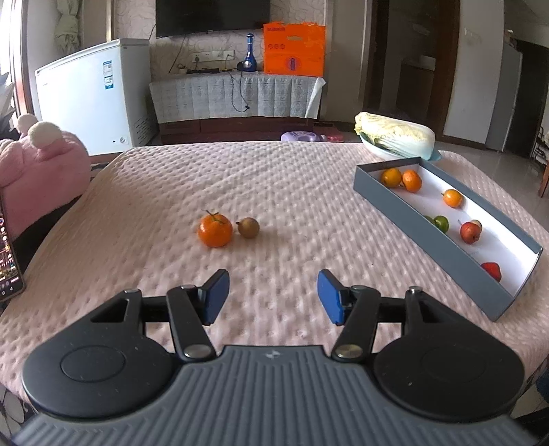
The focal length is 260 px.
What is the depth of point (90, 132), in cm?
140.6
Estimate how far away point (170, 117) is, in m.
1.667
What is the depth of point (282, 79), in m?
1.547
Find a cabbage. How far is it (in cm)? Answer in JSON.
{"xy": [394, 136], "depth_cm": 50.0}
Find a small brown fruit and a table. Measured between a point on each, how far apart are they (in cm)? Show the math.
Small brown fruit: pixel (248, 227), depth: about 29.4 cm
Table: pixel (274, 178), depth: about 42.4 cm
Offset across the image: about 8.0 cm
Depth offset = 42.4 - 29.4 = 13.0 cm
Distance = sqrt(offset across the image^2 + depth offset^2) = sqrt(8.0^2 + 13.0^2) = 15.3 cm
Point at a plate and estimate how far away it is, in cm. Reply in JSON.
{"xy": [376, 150], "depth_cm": 48.5}
